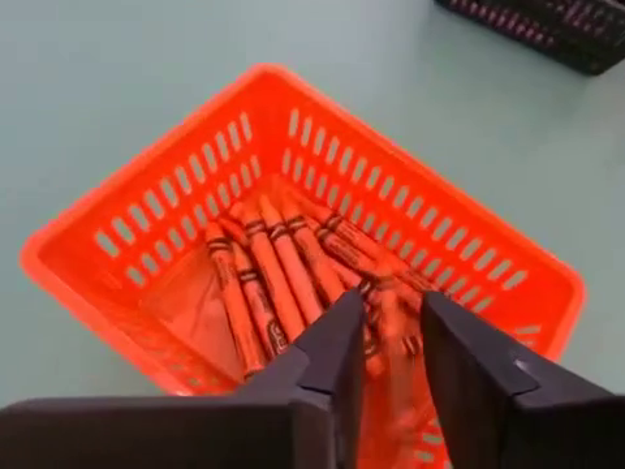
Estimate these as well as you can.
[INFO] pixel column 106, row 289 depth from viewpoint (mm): 152
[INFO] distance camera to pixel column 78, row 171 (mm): 203
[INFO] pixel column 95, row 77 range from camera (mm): 227
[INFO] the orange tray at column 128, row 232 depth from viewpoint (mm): 166
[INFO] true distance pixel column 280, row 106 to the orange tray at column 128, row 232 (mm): 77
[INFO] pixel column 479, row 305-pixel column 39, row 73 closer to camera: pixel column 479, row 305
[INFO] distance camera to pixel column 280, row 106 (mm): 176
